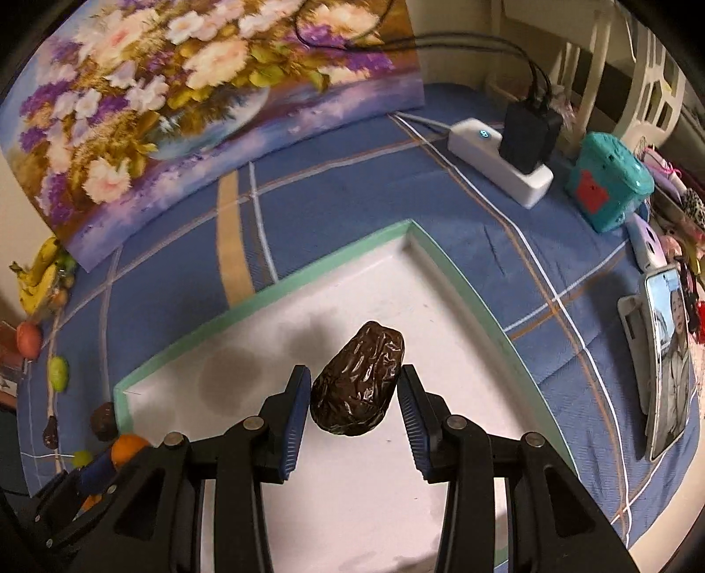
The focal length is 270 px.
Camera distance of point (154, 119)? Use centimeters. 19.3
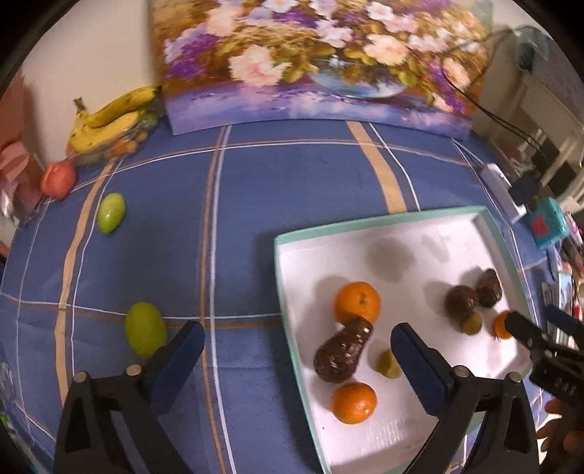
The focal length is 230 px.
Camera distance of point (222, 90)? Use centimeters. 25.2
